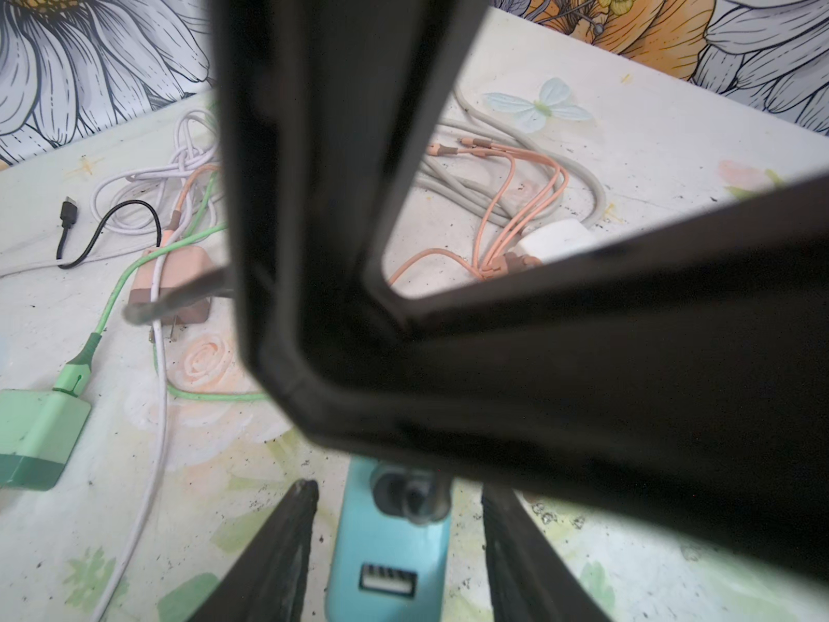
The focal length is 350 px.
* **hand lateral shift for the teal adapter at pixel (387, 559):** 0.002m to the left
